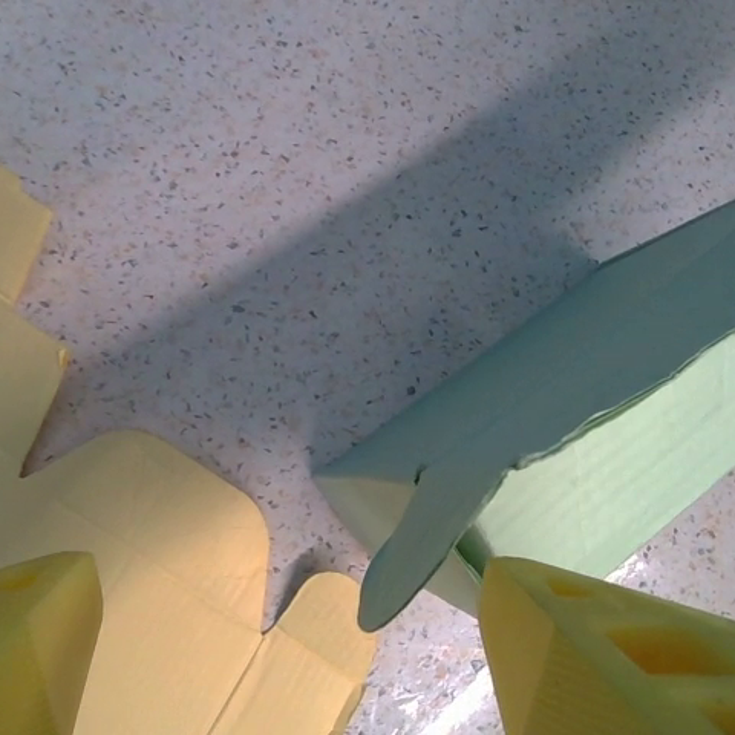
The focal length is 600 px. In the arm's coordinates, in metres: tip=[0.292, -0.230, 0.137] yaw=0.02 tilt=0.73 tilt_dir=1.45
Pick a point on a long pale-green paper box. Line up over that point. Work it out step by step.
Long pale-green paper box: at (685, 352)
Where the gripper would land: (248, 548)
Gap right in the image ≈ 0.071 m
Gap up in the image ≈ 0.040 m
Image right, in the arm's axes = (cos(yaw), sin(yaw)) = (cos(0.02), sin(0.02)) = (1.000, 0.020)
Image up, in the arm's axes = (-sin(yaw), cos(yaw)) = (-0.020, 1.000)
Move = gap right · image right + gap up · image up = 0.071 · (1.000, 0.020) + 0.040 · (-0.020, 1.000) = (0.070, 0.041) m
Goal = tip + move = (0.292, -0.230) + (0.070, 0.041) = (0.362, -0.189) m
Distance to move = √(0.070² + 0.041²) = 0.081 m
Lined up to begin with (within 0.02 m)? 0.081 ≥ 0.02, so no
